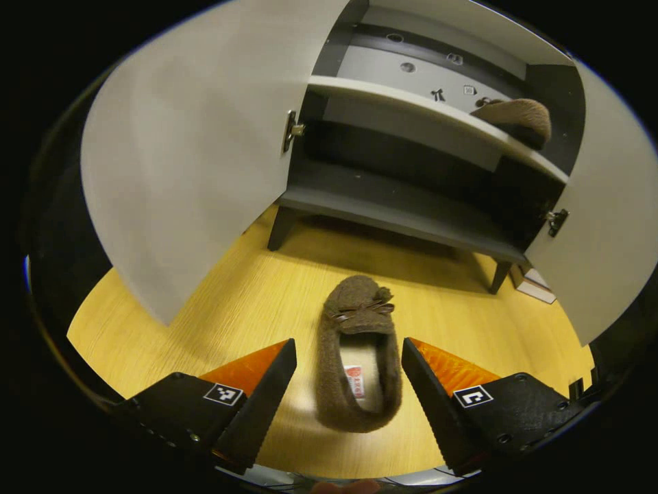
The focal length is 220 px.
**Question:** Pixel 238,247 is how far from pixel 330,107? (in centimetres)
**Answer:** Somewhere around 43.3 cm.

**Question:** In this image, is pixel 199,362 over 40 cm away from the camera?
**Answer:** no

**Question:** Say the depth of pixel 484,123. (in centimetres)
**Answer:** The depth is 20.9 cm.

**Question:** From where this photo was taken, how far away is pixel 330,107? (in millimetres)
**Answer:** I'd estimate 448 mm.

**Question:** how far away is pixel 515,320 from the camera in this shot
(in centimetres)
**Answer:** 30.2 cm.

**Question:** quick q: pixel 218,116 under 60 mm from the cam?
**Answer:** no

